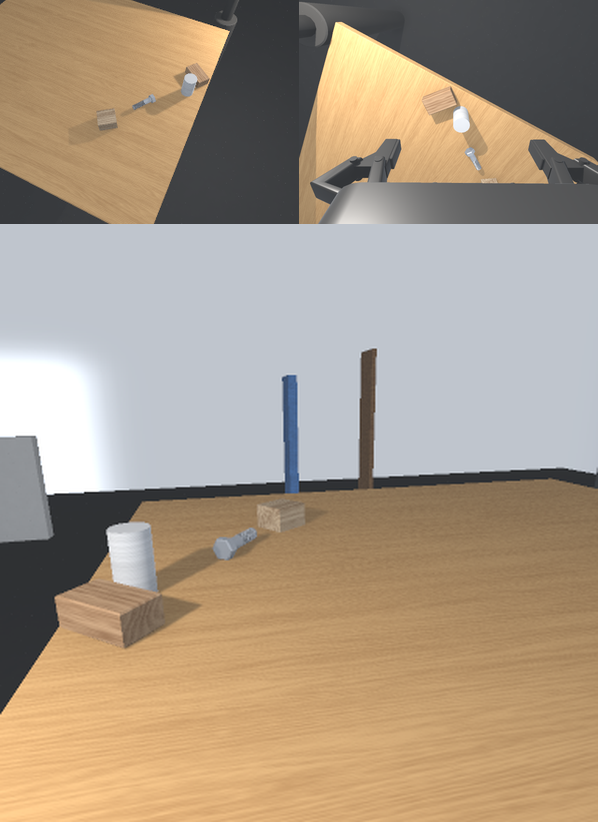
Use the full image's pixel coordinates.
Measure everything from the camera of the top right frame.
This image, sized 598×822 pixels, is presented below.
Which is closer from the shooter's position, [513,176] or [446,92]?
[446,92]

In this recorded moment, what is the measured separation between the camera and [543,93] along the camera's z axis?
49.56 inches

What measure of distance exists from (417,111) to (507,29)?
840 millimetres

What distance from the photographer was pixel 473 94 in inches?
20.38

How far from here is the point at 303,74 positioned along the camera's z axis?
1.239 meters

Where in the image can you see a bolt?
[473, 157]

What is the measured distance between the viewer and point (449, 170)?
61.1 centimetres

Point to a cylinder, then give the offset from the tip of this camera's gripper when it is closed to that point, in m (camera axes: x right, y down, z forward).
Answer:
[460,119], offset (0.017, -0.006, 0.311)

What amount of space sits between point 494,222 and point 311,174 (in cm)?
74.1

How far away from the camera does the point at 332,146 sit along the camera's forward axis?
0.582m

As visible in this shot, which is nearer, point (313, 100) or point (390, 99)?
point (390, 99)

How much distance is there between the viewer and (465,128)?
466 mm

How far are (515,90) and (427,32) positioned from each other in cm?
63.7

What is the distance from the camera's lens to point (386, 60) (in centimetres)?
46.8

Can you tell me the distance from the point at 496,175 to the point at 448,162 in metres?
0.157

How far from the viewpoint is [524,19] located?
1078 mm

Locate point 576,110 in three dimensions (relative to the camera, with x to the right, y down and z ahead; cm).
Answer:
(84.3, -0.8, 130.6)

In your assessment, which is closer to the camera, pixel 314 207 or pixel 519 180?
pixel 519 180

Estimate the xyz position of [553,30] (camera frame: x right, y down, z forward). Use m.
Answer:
(0.579, -0.453, 1.097)

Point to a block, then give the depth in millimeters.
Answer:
[439,100], 477 millimeters
